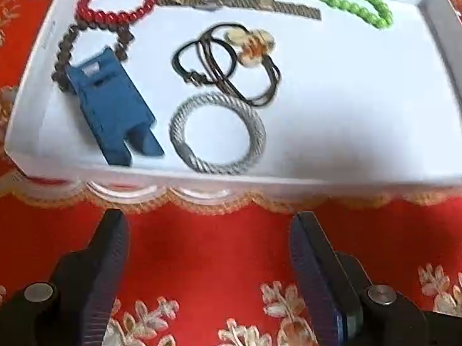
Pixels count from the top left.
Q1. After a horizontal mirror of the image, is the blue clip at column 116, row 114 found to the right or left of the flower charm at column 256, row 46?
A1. Right

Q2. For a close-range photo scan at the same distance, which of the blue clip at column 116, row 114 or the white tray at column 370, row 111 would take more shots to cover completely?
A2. The white tray

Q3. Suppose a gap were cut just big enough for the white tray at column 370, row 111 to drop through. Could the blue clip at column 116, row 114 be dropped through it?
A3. Yes

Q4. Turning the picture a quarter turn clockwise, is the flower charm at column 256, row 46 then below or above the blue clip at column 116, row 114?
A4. Below

